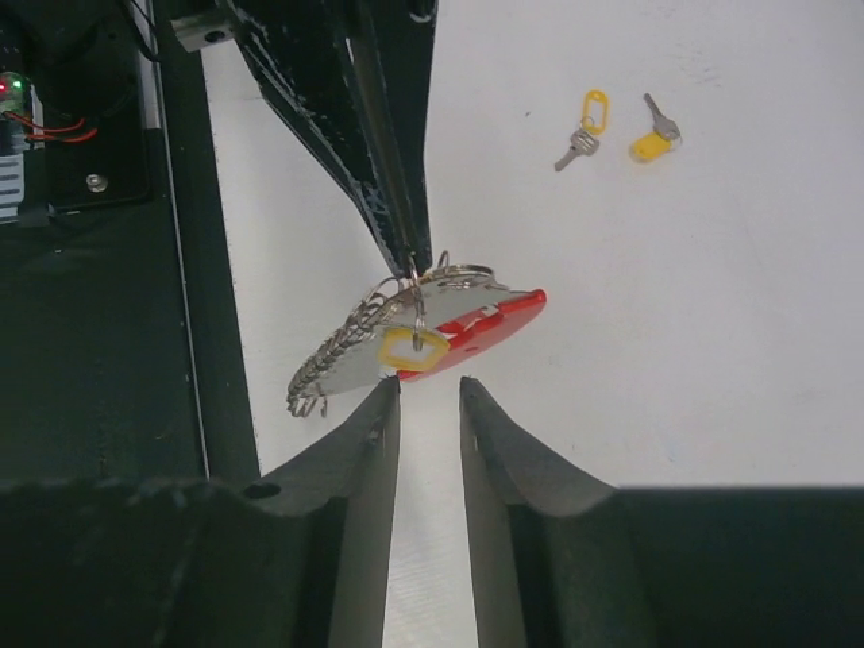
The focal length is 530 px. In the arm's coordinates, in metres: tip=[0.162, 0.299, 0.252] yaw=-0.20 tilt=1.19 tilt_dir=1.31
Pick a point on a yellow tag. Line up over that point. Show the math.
Yellow tag: at (397, 354)
Going straight down, the gripper lands at: (382, 454)
Error right in the image ≈ -0.006 m, after correcting for the viewing angle (in raw pixels, the point is right of the landing spot)
Error up in the image ≈ 0.022 m
Image right, in the arm's axes = (cos(yaw), sin(yaw)) = (cos(-0.20), sin(-0.20)) = (0.980, -0.199)
Image up, in the arm's axes = (-sin(yaw), cos(yaw)) = (0.199, 0.980)
Move = error right · image right + error up · image up = -0.006 · (0.980, -0.199) + 0.022 · (0.199, 0.980) = (-0.002, 0.023) m
Goal = tip + move = (0.162, 0.299) + (-0.002, 0.023) = (0.160, 0.322) m
Distance to move = √((-0.002)² + 0.023²) = 0.023 m
Lined up to begin with (within 0.02 m)? 0.023 ≥ 0.02, so no
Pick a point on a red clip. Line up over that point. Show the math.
Red clip: at (475, 331)
Going straight down, the gripper lands at: (382, 454)
Error right in the image ≈ 0.028 m
Error up in the image ≈ 0.038 m
Image right, in the arm's axes = (cos(yaw), sin(yaw)) = (cos(-0.20), sin(-0.20)) = (0.980, -0.199)
Image up, in the arm's axes = (-sin(yaw), cos(yaw)) = (0.199, 0.980)
Move = error right · image right + error up · image up = 0.028 · (0.980, -0.199) + 0.038 · (0.199, 0.980) = (0.035, 0.032) m
Goal = tip + move = (0.162, 0.299) + (0.035, 0.032) = (0.197, 0.331) m
Distance to move = √(0.035² + 0.032²) = 0.047 m
Lined up to begin with (within 0.02 m)? 0.047 ≥ 0.02, so no
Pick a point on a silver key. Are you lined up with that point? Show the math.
Silver key: at (583, 142)
Going straight down, the gripper lands at: (382, 454)
Error right in the image ≈ 0.172 m
Error up in the image ≈ 0.276 m
Image right, in the arm's axes = (cos(yaw), sin(yaw)) = (cos(-0.20), sin(-0.20)) = (0.980, -0.199)
Image up, in the arm's axes = (-sin(yaw), cos(yaw)) = (0.199, 0.980)
Move = error right · image right + error up · image up = 0.172 · (0.980, -0.199) + 0.276 · (0.199, 0.980) = (0.223, 0.236) m
Goal = tip + move = (0.162, 0.299) + (0.223, 0.236) = (0.385, 0.535) m
Distance to move = √(0.223² + 0.236²) = 0.325 m
Lined up (within 0.02 m)? 0.325 ≥ 0.02, so no
